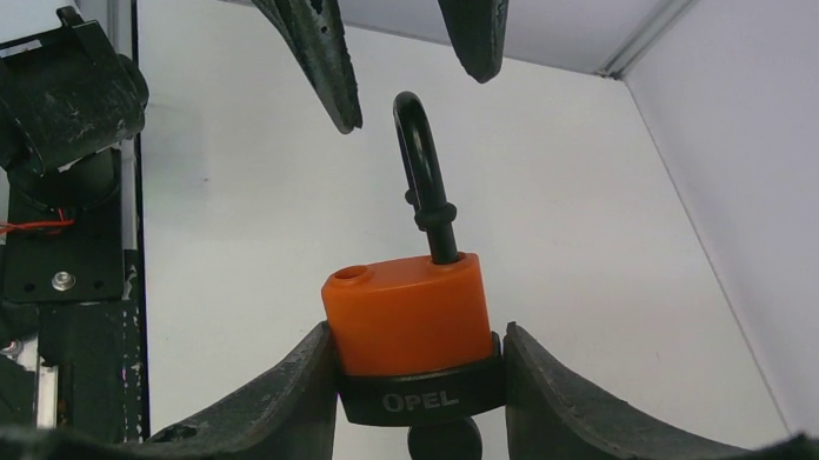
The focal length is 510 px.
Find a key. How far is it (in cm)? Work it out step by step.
Location: (445, 442)
Opposite edges: (410, 456), (481, 444)
Apparent size = √((481 − 410)² + (456 − 444)²) = 72 px
Physical size ≈ 2.1 cm
Depth = focal length × physical size ÷ apparent size = 510 × 2.1 ÷ 72 = 14.9 cm
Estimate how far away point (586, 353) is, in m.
0.550
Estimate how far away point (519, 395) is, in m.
0.113
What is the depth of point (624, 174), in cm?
72.2
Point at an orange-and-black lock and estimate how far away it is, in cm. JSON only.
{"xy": [406, 310], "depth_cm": 12.5}
